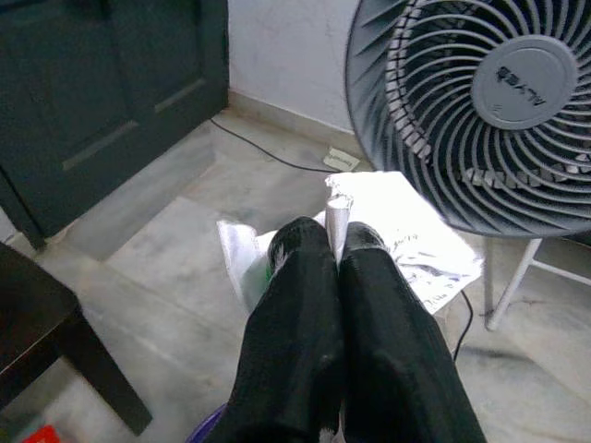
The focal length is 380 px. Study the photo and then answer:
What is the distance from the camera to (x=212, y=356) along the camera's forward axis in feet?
2.59

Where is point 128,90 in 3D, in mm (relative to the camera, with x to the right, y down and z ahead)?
(-417, -321, 947)

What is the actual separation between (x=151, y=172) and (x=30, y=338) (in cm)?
80.5

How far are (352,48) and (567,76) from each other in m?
0.15

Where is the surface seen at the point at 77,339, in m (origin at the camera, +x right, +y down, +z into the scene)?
(-0.233, 0.130, 0.402)

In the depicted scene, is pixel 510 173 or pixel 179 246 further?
pixel 179 246

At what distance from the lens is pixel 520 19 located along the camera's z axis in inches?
9.78

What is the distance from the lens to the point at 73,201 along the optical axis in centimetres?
93.3

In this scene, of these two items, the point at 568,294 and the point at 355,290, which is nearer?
the point at 355,290

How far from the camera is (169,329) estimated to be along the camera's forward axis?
81.4 cm

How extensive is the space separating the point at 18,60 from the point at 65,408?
655mm

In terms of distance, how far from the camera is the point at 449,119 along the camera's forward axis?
29.9cm

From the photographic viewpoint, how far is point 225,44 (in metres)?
1.21

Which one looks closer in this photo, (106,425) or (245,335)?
(245,335)

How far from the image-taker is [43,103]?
786 millimetres

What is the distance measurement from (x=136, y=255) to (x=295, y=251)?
0.93m

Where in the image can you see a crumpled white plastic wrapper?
[405,231]

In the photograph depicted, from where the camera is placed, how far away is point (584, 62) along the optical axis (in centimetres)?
24.8
